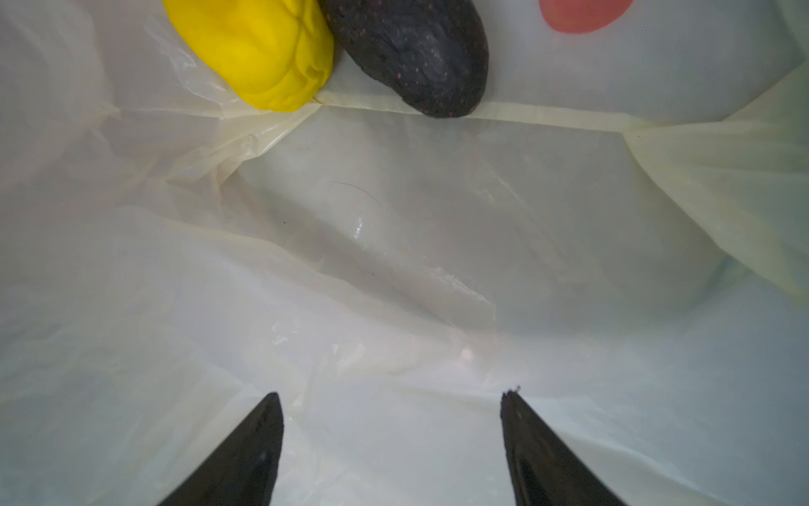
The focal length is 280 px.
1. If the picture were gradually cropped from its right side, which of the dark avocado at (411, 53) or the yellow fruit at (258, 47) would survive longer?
the yellow fruit
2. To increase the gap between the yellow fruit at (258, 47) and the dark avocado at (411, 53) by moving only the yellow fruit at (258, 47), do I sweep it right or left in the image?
left
